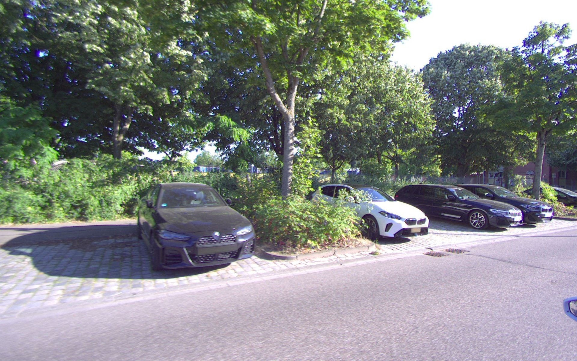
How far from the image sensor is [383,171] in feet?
59.7

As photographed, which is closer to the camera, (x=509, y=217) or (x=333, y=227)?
(x=333, y=227)

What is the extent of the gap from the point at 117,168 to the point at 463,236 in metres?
12.5

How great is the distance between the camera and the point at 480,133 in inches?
853

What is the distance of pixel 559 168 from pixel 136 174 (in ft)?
198

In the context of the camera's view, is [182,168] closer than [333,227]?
No

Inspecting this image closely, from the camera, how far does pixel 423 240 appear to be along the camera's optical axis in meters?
8.28

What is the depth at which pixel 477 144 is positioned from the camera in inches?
913

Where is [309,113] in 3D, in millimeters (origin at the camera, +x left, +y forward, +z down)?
(-527, 8446, -1894)

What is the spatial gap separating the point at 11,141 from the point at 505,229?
16917 millimetres

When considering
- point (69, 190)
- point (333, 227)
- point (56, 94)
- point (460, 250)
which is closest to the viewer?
point (333, 227)

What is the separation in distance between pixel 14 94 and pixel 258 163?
11737 millimetres

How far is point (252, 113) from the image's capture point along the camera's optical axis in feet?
44.9

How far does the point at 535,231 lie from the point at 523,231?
15.4 inches

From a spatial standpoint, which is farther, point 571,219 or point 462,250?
point 571,219

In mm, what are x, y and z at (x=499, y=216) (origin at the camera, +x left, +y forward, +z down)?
(-7028, 9949, 1101)

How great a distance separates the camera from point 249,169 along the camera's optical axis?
13.5 meters

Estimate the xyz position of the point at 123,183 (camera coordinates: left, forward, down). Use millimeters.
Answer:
(6336, 11244, 35)

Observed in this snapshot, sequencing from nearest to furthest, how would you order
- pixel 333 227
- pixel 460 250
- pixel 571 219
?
pixel 333 227, pixel 460 250, pixel 571 219

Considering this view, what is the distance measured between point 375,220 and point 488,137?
23.4 meters

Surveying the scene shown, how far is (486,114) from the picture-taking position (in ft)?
55.7

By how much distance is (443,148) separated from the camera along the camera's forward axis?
1076 inches

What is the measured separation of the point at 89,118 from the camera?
14544 mm
